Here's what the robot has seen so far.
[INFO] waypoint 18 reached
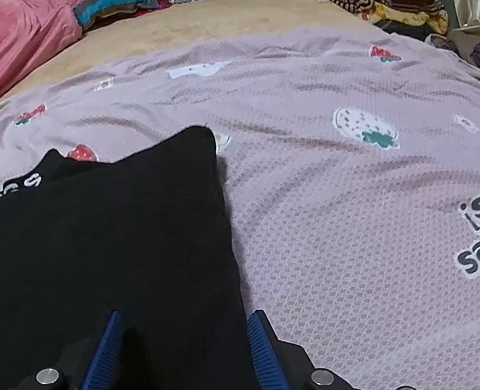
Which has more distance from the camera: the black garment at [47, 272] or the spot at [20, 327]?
the black garment at [47, 272]
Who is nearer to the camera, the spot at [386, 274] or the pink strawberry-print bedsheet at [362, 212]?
the spot at [386, 274]
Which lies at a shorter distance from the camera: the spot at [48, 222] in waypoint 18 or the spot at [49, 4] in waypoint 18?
the spot at [48, 222] in waypoint 18
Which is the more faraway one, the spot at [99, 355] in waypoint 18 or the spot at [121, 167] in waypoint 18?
the spot at [121, 167] in waypoint 18
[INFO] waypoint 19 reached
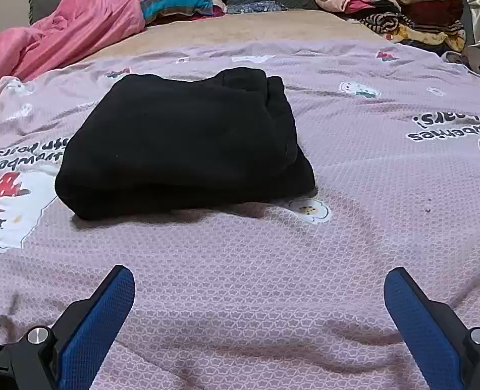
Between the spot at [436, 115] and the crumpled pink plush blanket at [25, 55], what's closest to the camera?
the spot at [436, 115]
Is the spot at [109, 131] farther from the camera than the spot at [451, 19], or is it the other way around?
the spot at [451, 19]
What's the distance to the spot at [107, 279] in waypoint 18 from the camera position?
15.1 centimeters
